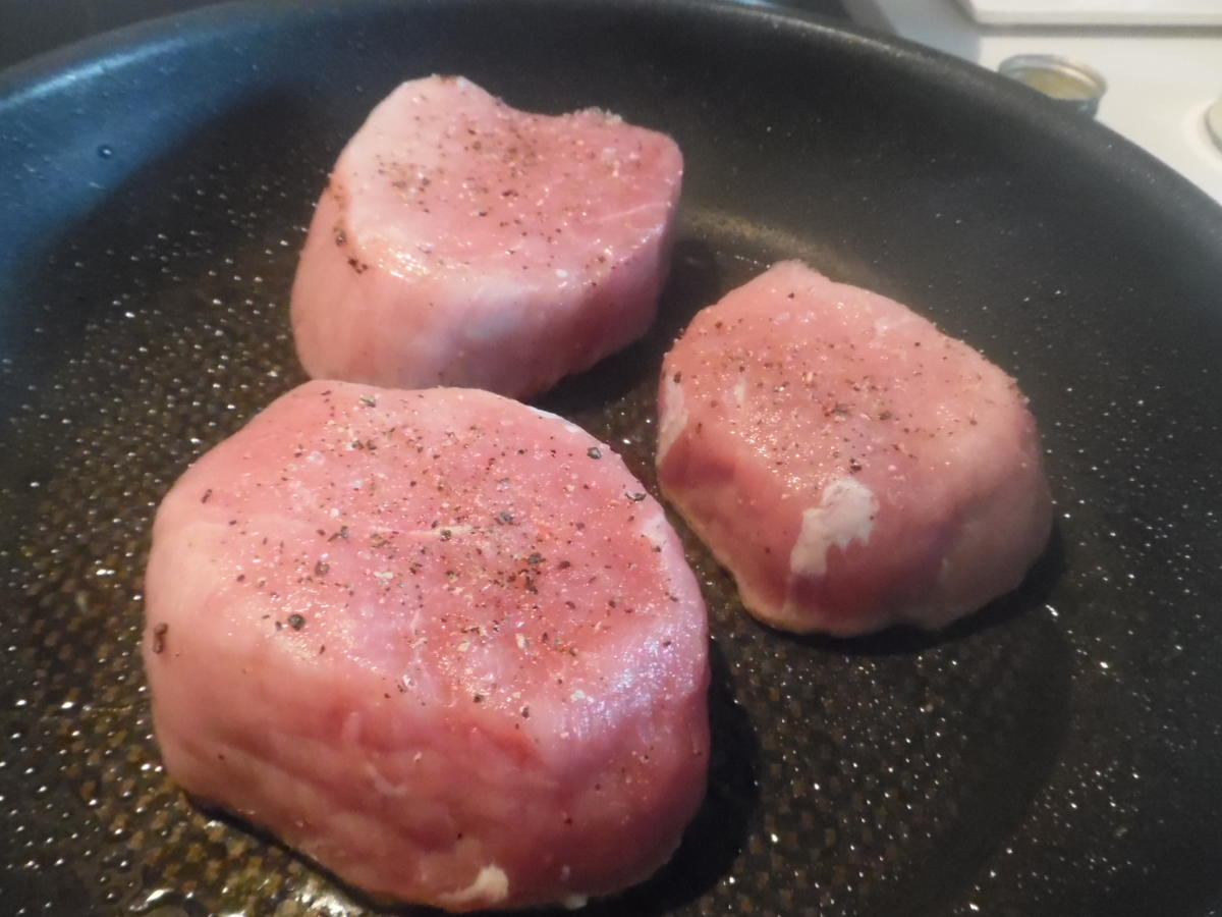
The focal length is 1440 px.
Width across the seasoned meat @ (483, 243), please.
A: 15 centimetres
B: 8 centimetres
B
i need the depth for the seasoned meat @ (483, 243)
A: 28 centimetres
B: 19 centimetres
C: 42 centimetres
A
